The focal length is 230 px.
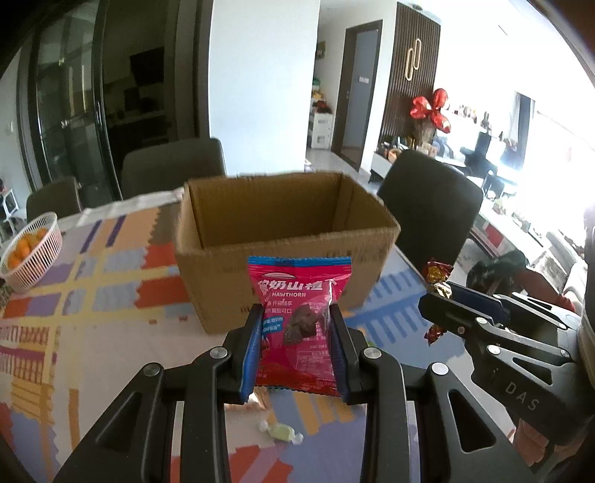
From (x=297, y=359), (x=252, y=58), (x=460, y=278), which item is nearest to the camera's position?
(x=297, y=359)

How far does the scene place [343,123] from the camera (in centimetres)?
310.1

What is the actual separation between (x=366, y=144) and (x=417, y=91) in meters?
0.96

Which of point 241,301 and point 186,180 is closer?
point 241,301

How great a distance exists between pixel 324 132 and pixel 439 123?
1.86 metres

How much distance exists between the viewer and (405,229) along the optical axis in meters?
0.73

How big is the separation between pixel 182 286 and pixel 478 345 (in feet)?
1.21

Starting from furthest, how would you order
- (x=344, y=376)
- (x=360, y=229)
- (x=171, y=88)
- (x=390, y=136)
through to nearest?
(x=390, y=136) > (x=171, y=88) > (x=360, y=229) > (x=344, y=376)

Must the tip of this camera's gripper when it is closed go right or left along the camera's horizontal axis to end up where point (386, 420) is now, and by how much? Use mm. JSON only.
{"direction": "right", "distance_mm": 25}

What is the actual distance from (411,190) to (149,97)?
3.45 metres

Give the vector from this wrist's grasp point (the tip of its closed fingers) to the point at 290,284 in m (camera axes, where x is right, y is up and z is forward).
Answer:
(-0.002, 0.019, -0.018)

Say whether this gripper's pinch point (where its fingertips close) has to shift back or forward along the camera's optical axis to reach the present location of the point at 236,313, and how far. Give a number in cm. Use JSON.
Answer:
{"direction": "forward", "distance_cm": 12.0}

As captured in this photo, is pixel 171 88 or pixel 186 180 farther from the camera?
pixel 171 88

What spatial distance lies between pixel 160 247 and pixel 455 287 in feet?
1.52

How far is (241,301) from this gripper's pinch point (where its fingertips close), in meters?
0.12

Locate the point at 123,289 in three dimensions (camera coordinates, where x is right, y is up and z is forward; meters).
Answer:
(-0.295, -0.063, 0.310)

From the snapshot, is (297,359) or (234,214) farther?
(234,214)

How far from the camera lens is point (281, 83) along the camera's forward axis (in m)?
1.04

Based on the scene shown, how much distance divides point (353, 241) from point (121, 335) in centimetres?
34.1

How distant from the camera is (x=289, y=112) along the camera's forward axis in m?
1.18

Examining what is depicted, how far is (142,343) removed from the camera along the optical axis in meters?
0.25

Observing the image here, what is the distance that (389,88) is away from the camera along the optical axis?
178.8 centimetres

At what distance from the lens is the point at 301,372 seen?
9.5 cm

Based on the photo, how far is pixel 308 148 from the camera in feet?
11.15

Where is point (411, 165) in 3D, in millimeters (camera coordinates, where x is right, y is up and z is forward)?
(412, 310, 691)

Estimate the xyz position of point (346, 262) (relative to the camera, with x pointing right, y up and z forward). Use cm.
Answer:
(2.7, -0.5, 11.8)

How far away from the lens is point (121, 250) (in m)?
0.38
